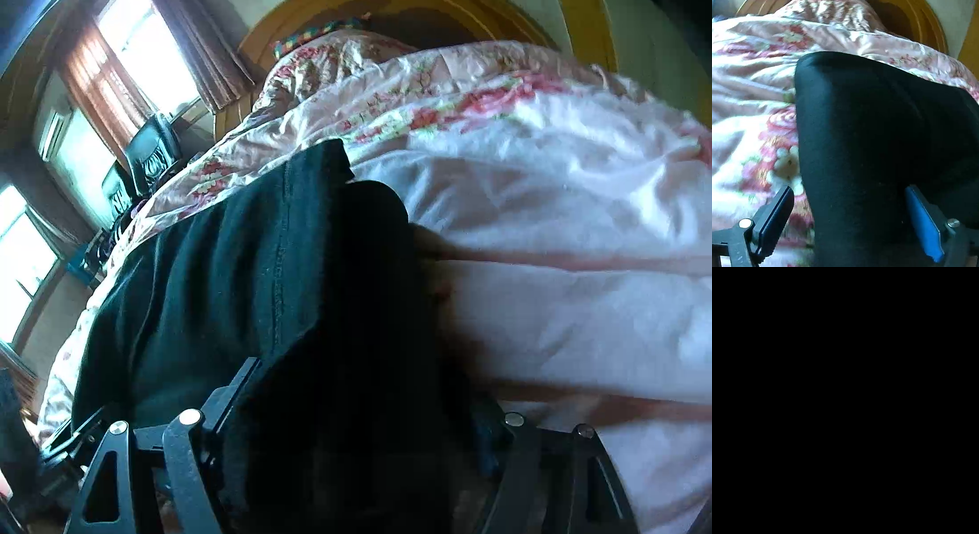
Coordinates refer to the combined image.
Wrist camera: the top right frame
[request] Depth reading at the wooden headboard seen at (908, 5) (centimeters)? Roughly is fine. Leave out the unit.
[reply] 132
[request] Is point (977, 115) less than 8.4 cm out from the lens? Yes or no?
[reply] No.
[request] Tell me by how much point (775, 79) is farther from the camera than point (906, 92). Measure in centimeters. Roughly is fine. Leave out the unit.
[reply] 5
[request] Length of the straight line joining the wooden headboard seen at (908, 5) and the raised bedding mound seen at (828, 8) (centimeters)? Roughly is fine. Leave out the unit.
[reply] 94
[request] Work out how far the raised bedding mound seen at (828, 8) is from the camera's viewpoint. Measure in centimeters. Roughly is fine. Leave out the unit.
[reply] 94
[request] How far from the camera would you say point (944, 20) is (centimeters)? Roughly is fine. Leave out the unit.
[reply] 144
